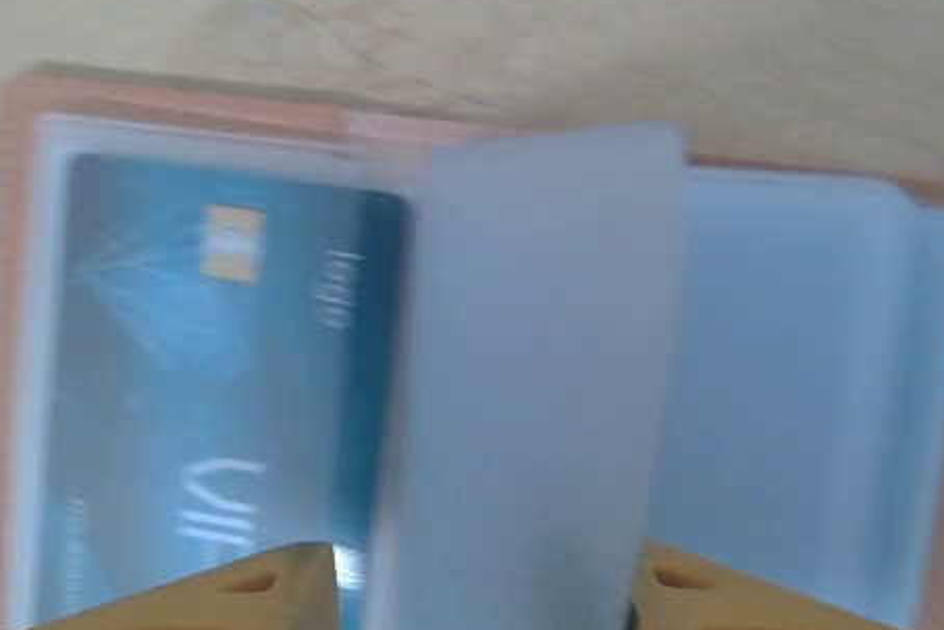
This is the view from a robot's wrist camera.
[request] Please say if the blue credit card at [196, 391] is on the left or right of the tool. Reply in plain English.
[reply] Confirmed: left.
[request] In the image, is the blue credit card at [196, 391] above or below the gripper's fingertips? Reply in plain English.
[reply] The blue credit card at [196, 391] appears above the gripper's fingertips in the image.
